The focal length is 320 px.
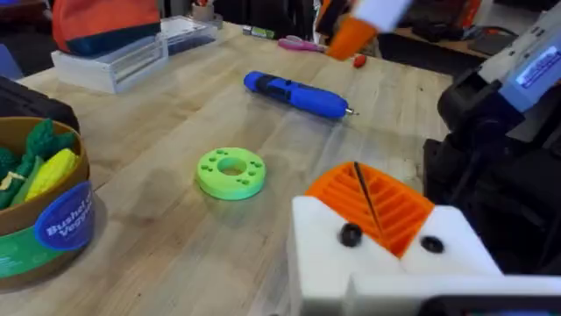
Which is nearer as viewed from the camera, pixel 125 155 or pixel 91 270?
pixel 91 270

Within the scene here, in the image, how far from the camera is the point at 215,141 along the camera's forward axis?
0.484 metres

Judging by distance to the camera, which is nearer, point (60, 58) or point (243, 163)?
point (243, 163)

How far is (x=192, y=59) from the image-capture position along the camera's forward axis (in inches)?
28.42

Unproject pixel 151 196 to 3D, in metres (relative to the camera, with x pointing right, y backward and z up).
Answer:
(-0.151, -0.381, -0.042)

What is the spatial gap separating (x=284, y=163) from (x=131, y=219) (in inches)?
8.36

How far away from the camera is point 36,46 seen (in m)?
2.672

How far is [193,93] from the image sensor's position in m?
0.599

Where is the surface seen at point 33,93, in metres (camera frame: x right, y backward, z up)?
(-0.320, -0.418, 0.089)

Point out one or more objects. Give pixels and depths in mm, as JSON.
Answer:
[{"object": "bucket", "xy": [39, 211], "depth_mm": 241}]

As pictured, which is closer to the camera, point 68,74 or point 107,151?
point 107,151

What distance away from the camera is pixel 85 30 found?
52.4 cm

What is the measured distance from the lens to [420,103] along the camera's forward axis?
26.99 inches

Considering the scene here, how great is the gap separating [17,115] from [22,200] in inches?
7.37

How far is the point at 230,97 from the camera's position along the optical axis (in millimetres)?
600

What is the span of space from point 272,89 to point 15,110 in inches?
14.88

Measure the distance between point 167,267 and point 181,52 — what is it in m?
0.575

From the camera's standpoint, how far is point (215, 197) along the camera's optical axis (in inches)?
15.37
